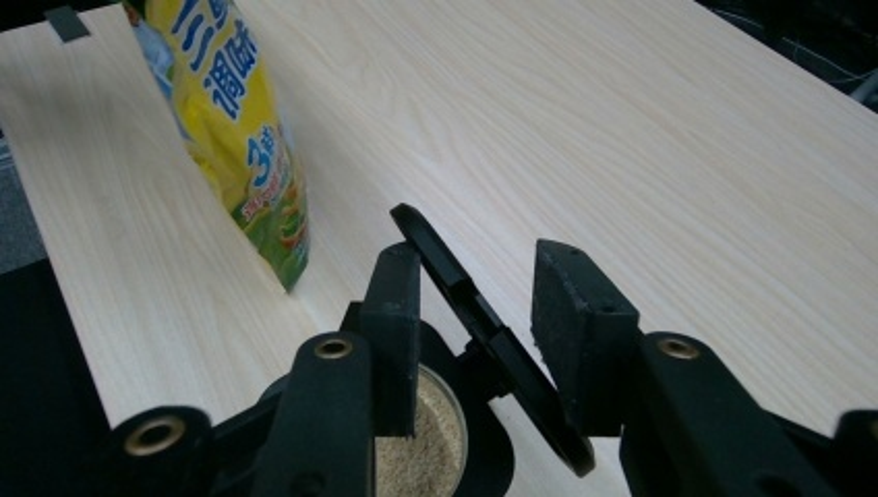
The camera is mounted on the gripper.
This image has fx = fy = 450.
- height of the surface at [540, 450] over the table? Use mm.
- 0 millimetres
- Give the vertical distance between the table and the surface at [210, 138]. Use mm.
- 119 millimetres
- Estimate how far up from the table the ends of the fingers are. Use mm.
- 146 millimetres
